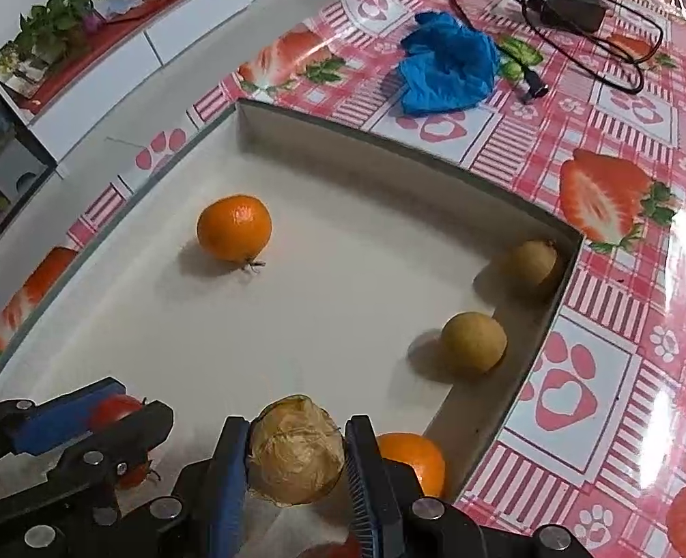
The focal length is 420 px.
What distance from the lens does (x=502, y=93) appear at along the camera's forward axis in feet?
0.870

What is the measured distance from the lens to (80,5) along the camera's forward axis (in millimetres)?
1049

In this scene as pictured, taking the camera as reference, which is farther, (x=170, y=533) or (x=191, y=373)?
(x=191, y=373)

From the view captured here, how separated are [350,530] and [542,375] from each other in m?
0.102

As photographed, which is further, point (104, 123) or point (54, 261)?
point (104, 123)

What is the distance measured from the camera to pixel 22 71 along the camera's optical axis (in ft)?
3.315

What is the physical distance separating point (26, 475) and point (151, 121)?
4.389 ft

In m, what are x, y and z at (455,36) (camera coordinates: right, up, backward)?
(0.086, 0.178, -0.265)

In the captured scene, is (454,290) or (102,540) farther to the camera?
(454,290)

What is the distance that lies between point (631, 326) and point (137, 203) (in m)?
0.262

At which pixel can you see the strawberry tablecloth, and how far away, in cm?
(635, 236), 19.3 cm

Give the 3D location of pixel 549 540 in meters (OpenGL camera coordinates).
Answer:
(0.041, -0.048, -0.062)

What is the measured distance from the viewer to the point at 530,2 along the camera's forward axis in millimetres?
291

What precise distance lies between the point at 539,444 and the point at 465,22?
13.93 inches

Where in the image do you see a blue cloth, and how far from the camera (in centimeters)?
(448, 62), 27.4 centimeters

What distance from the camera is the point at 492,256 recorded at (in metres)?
0.193

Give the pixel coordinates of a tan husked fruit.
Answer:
(297,458)

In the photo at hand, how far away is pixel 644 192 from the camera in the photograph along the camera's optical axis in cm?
20.7

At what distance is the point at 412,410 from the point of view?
6.39 inches

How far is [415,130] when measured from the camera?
0.253 m
